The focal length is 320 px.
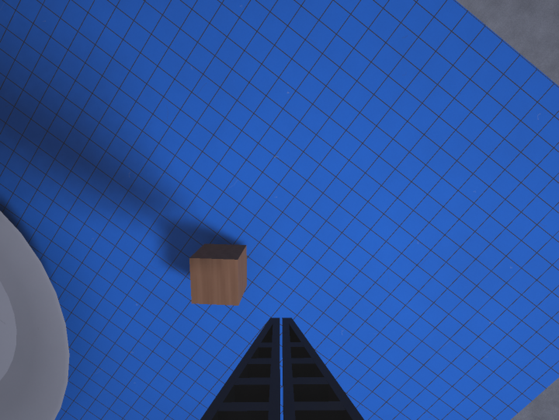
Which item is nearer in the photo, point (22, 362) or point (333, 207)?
point (333, 207)

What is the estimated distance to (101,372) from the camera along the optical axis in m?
0.24

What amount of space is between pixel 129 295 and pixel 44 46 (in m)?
0.17

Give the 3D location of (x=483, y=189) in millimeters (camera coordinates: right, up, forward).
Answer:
(124, 13, 192)

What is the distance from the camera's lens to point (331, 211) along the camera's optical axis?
7.92 inches

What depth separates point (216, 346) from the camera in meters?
0.23

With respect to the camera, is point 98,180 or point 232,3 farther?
point 98,180

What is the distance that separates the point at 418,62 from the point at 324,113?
2.33 inches

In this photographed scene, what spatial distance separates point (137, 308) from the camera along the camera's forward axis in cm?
22.5

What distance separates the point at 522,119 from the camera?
18.3 centimetres

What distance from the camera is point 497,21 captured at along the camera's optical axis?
742mm

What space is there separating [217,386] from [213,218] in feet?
0.41

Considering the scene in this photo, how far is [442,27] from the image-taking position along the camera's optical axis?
0.581ft

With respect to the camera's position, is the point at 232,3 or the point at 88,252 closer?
the point at 232,3

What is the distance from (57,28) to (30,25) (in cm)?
1.7

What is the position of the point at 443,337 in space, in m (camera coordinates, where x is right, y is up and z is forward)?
(0.110, -0.086, 0.212)

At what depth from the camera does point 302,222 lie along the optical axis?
204 mm

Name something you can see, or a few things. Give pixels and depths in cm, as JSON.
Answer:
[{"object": "cube", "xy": [218, 274], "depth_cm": 18.4}]
